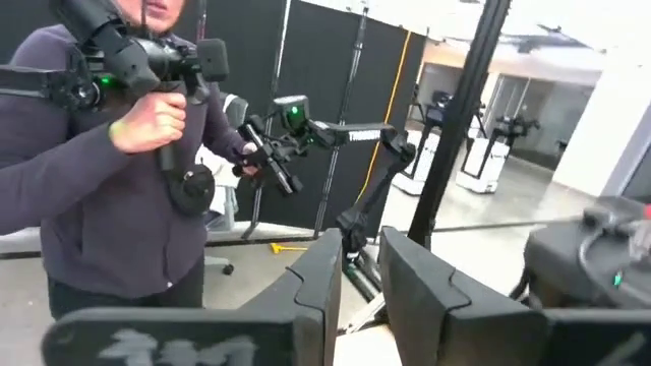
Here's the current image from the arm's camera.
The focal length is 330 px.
Is pixel (556, 157) nearer the camera than pixel (289, 36), or is it the reverse?
=> pixel (289, 36)
Where in the image can you see a person?
=> (113, 193)
